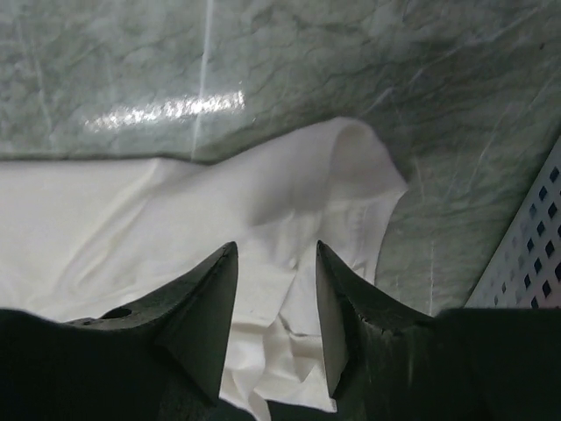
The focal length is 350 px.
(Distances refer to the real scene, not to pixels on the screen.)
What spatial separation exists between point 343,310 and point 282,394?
0.834 feet

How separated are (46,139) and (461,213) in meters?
0.230

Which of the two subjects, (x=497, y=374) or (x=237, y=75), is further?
(x=237, y=75)

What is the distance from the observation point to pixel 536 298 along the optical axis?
0.147 metres

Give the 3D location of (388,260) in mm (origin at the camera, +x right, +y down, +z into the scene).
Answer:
(65, 33, 221)

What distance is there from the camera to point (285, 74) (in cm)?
15.4

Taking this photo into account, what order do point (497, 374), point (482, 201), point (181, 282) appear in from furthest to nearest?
point (482, 201) → point (181, 282) → point (497, 374)

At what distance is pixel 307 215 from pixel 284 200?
17 mm

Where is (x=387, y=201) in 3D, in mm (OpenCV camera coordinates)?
(55, -4, 191)

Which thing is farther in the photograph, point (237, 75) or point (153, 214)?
point (153, 214)

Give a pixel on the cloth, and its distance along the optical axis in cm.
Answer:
(131, 228), 20.9 cm

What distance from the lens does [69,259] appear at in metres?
0.224

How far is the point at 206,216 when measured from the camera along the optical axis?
0.652 feet

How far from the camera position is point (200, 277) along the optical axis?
4.02 inches

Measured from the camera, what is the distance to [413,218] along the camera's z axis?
20.0cm

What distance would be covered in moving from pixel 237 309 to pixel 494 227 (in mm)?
173

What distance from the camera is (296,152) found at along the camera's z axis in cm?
17.4

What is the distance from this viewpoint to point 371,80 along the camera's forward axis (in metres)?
0.154
